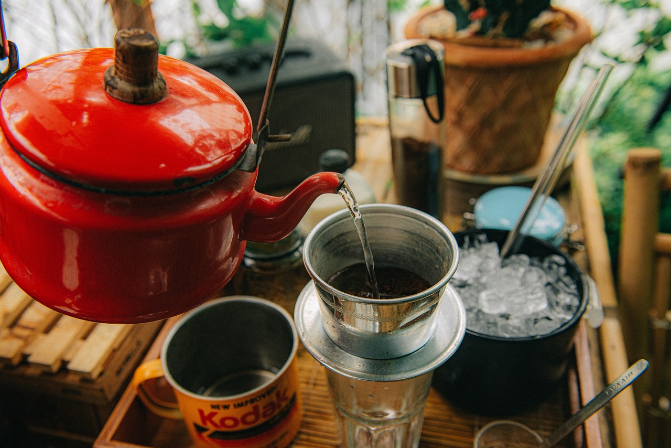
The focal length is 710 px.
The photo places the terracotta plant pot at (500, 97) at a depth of 73.6 cm.
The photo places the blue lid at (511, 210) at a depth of 68.3 cm.
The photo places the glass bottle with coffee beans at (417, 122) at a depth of 68.6 cm.
